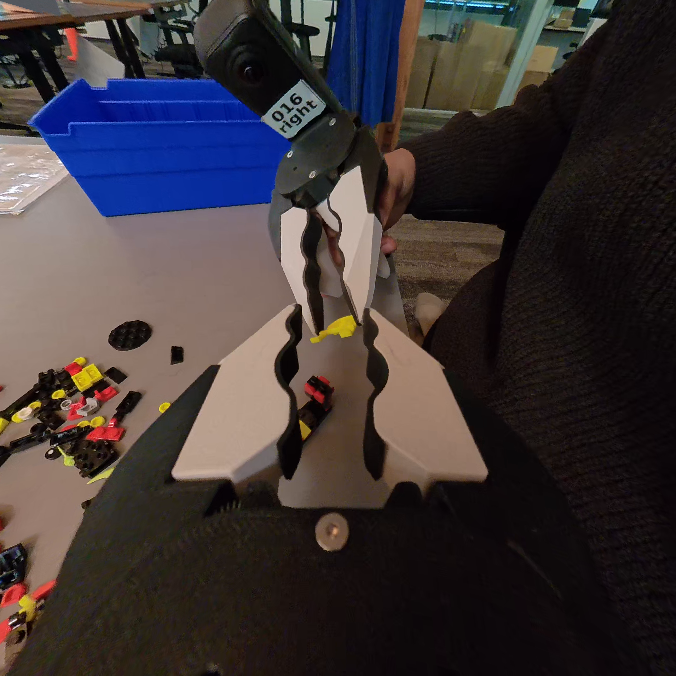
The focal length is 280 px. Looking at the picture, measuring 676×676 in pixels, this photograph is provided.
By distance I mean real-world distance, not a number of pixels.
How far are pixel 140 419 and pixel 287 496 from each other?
120mm

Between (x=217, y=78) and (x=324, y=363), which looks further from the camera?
(x=324, y=363)

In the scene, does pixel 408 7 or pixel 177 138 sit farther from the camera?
pixel 408 7

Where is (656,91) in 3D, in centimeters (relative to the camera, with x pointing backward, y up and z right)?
(-14.2, 12.3, 15.8)

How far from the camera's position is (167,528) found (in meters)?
0.054

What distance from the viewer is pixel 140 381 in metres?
0.223

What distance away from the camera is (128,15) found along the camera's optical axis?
2451 mm

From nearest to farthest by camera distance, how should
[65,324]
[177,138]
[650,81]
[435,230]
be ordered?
[650,81] < [65,324] < [177,138] < [435,230]

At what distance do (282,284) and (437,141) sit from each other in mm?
212

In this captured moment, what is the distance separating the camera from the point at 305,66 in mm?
176

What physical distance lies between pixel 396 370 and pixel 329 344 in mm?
167

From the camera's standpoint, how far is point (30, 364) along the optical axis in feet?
0.744

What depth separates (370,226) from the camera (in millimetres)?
168

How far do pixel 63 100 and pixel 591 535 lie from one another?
616 millimetres

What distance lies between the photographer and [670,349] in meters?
0.112

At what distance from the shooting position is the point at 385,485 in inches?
7.34

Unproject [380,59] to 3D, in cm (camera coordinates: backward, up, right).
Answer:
(-150.7, 147.5, 22.2)

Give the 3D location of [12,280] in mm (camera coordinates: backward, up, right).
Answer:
(-284, 57, -326)

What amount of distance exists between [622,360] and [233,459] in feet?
0.549

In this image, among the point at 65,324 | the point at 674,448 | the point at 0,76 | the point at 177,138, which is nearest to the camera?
the point at 674,448

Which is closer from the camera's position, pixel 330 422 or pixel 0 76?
pixel 330 422

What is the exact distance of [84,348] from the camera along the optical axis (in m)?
0.239

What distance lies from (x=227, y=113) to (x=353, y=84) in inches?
54.37
